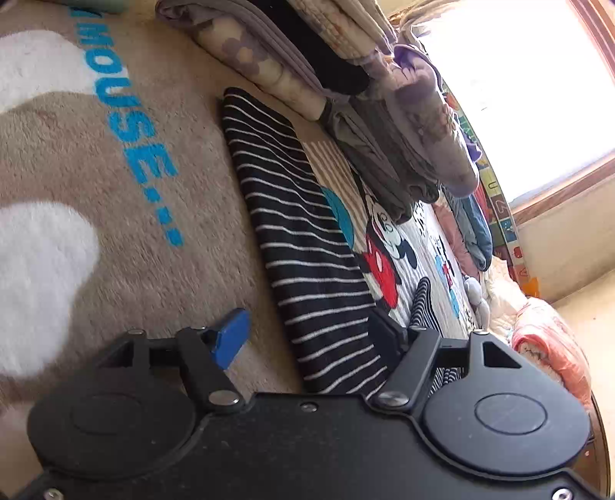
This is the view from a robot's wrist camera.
Query: Is it the spot at pixel [143, 98] or the beige Mickey Mouse blanket @ [127, 239] that's farther from the camera? Reply in plain English. Don't guess: give 'none' if it isn't shown.
Result: The spot at pixel [143, 98] is further.
